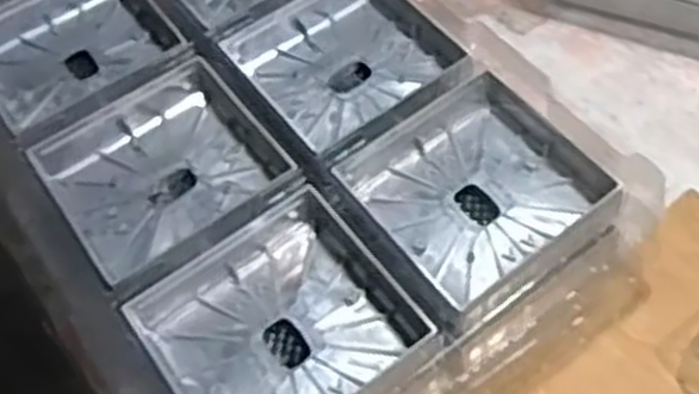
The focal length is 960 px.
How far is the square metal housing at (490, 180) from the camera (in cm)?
61.6
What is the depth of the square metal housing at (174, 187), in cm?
64.5
